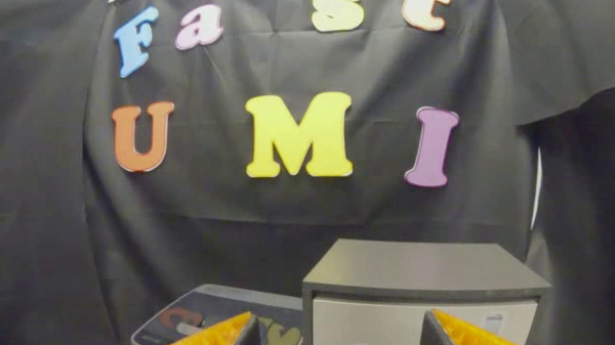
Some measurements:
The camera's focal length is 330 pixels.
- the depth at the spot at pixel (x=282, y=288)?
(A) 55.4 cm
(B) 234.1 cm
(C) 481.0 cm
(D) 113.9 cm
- (D) 113.9 cm
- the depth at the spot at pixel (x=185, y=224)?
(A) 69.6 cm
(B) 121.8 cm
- (B) 121.8 cm
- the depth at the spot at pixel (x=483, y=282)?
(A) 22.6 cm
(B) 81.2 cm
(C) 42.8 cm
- (C) 42.8 cm
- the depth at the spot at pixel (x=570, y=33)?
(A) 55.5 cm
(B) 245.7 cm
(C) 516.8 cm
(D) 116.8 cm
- (A) 55.5 cm
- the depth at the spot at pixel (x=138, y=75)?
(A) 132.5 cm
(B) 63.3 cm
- (A) 132.5 cm
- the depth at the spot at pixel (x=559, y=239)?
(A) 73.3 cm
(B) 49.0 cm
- (A) 73.3 cm
